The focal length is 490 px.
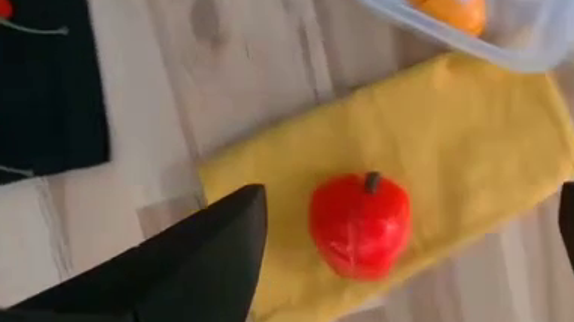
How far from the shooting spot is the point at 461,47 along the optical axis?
276mm

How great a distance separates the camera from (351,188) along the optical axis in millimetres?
273

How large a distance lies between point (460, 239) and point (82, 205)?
232mm

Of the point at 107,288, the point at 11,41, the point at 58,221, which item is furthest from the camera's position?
the point at 58,221

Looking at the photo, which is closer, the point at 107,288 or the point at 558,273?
the point at 107,288

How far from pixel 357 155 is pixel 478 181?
83 millimetres

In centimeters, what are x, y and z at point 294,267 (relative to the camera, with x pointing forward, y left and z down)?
(30.6, -0.6, 6.4)

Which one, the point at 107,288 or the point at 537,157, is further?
the point at 537,157

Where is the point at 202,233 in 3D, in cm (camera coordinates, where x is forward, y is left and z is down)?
(8.4, 1.3, 1.2)

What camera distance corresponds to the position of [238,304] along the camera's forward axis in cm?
9.5

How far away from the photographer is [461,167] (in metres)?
0.302

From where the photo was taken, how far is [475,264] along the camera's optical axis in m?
0.320

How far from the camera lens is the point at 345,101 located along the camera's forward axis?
29.5 cm

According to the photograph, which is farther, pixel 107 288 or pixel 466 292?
pixel 466 292

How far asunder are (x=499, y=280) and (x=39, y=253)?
28.9 cm

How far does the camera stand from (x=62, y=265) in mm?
320

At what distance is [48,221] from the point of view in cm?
31.6

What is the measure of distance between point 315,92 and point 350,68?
0.027 meters

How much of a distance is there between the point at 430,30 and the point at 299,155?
0.357 feet

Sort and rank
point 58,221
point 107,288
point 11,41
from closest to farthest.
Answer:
1. point 107,288
2. point 11,41
3. point 58,221

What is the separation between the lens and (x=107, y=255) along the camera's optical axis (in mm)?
320

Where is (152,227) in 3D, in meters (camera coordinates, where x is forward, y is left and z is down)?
(0.317, 0.078, 0.039)

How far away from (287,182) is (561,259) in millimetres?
200
